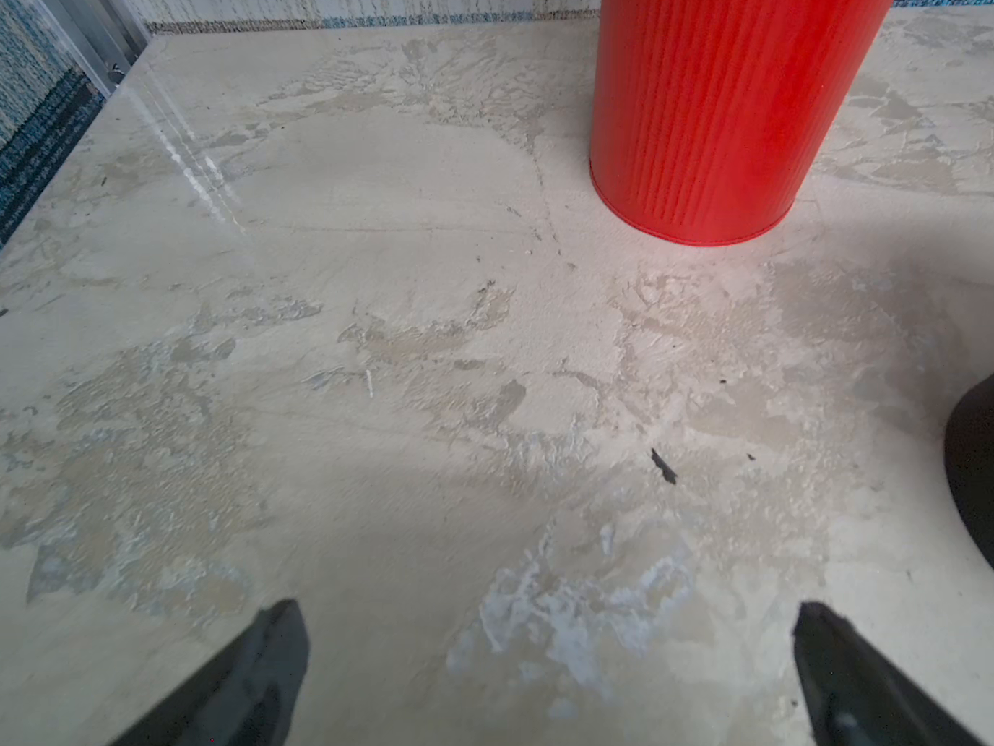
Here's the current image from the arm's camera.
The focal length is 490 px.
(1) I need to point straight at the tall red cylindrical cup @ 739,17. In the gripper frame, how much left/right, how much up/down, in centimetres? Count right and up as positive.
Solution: (5.8, 10.7)
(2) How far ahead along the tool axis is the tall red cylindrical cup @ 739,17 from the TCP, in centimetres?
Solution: 11.8
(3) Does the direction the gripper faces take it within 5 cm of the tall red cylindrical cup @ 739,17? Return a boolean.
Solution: False
